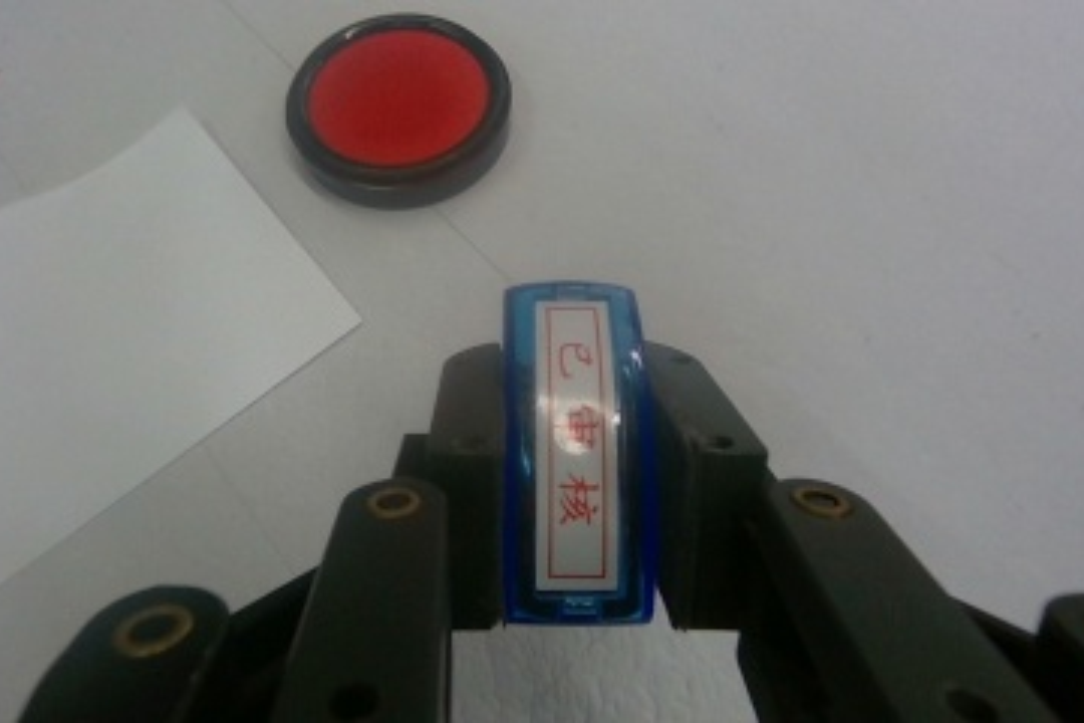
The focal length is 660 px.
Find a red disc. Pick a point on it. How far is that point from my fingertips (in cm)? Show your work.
Where the fingertips would meet: pixel (559, 398), depth ≈ 11.2 cm
Red disc: pixel (398, 91), depth ≈ 20.1 cm
Forward = object depth - fingertip depth = 20.1 - 11.2 = 8.9 cm
Right of the fingertips ≈ -4.2 cm
Down from the fingertips ≈ -8.9 cm
Distance = √(forward² + right² + down²) = √(8.9² + (-4.2)² + (-8.9)²) = 13.3 cm
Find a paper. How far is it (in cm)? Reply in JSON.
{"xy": [88, 323], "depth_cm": 18.5}
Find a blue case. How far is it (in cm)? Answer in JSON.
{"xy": [567, 519], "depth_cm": 7.7}
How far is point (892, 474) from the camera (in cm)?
16.2
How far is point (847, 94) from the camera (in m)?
0.211
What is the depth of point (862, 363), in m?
0.174
